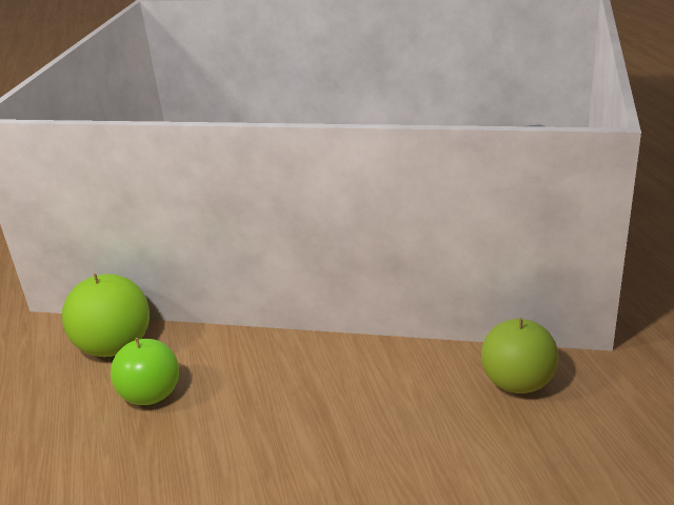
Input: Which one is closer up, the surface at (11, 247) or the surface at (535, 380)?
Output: The surface at (535, 380)
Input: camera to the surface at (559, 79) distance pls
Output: Around 103.6 centimeters
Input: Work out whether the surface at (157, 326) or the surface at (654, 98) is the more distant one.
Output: The surface at (654, 98)
